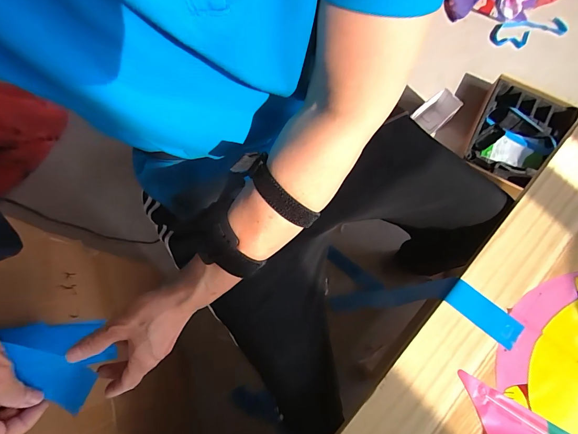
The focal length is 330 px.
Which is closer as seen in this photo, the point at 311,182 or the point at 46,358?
the point at 311,182

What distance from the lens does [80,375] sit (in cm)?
32.4

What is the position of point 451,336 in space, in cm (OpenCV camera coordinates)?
(22.1, 16.3, 43.7)

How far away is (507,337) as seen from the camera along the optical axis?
0.436 metres

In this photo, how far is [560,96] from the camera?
3.658 feet

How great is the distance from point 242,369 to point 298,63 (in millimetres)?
870

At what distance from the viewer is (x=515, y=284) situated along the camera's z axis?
0.451 meters

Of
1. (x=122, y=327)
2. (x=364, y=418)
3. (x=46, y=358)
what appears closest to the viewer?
(x=122, y=327)

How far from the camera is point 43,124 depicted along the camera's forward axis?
1.098 metres

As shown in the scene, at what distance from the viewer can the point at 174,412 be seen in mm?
843

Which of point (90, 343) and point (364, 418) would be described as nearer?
point (90, 343)

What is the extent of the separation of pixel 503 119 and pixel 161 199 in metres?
1.112

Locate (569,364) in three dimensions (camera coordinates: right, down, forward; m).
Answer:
(0.374, 0.196, 0.424)

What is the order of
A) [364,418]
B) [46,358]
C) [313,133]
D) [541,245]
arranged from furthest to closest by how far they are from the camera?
1. [541,245]
2. [364,418]
3. [46,358]
4. [313,133]

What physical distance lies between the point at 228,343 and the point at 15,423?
673 millimetres

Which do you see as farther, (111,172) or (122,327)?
(111,172)

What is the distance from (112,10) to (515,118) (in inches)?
48.36

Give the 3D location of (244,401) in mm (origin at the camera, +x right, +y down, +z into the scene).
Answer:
(-120, 496, 874)

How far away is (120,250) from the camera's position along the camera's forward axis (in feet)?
2.819

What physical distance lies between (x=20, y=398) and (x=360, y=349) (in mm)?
848

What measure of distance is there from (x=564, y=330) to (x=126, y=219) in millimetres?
1158

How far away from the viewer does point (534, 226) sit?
0.480m

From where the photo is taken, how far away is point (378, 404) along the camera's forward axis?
1.373 ft
